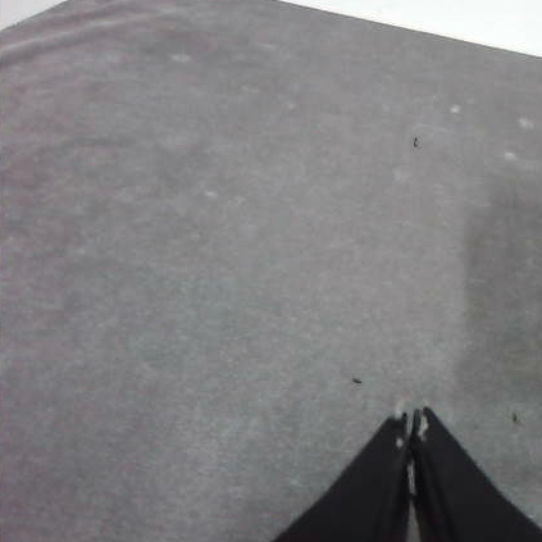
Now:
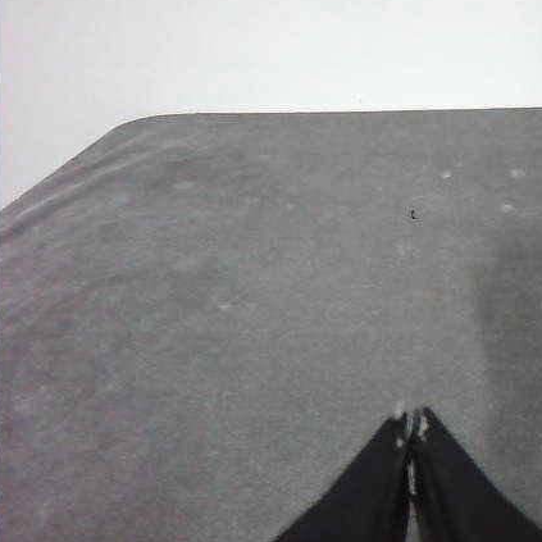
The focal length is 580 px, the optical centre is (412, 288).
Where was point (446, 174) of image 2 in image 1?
[455, 109]
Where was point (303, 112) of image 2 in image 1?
[316, 8]
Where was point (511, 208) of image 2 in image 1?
[514, 157]
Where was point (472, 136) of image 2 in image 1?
[486, 75]
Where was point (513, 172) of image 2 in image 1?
[521, 121]
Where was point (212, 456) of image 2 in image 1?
[182, 340]
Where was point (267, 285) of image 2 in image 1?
[257, 181]
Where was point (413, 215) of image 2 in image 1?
[415, 143]
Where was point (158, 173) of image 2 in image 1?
[154, 39]
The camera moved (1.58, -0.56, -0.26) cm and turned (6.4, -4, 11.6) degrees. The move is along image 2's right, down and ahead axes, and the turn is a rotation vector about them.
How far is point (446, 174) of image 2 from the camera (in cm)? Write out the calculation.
Match in image 1: (455, 109)
Lens distortion: small
Without the rotation = (455, 109) rotated by (-6.4, 4, -11.6) degrees = (464, 168)
Shift in x = 464 - 446 = 18 px
Pixels from centre = 464 - 412 = 52 px
Depth = (focal length · move right - pixels from centre · move ahead) / shift = (580 · 1.58 - 52 · (-0.26)) / 18 = (916.4 - (-13.52)) / 18 = 929.92 / 18 = 51.7 cm
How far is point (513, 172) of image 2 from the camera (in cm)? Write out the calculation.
Match in image 1: (521, 121)
Lens distortion: small
Without the rotation = (521, 121) rotated by (-6.4, 4, -11.6) degrees = (531, 165)
Shift in x = 531 - 513 = 18 px
Pixels from centre = 531 - 412 = 119 px
Depth = (focal length · move right - pixels from centre · move ahead) / shift = (580 · 1.58 - 119 · (-0.26)) / 18 = (916.4 - (-30.94)) / 18 = 947.34 / 18 = 52.6 cm
